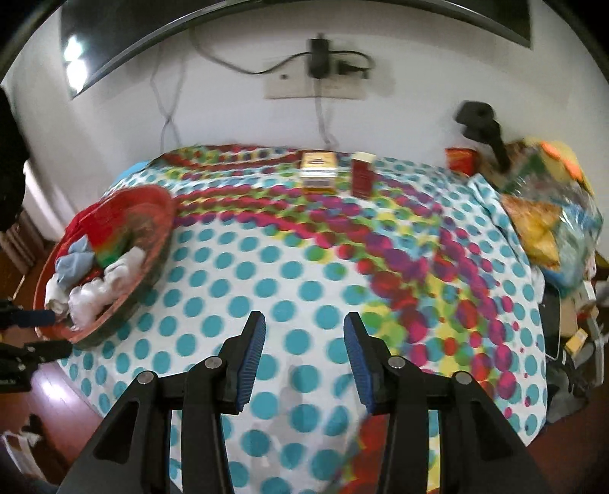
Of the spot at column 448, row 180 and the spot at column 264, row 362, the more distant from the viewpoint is the spot at column 448, row 180.
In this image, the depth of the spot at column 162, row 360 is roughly 7 in.
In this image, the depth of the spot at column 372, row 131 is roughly 15 in.
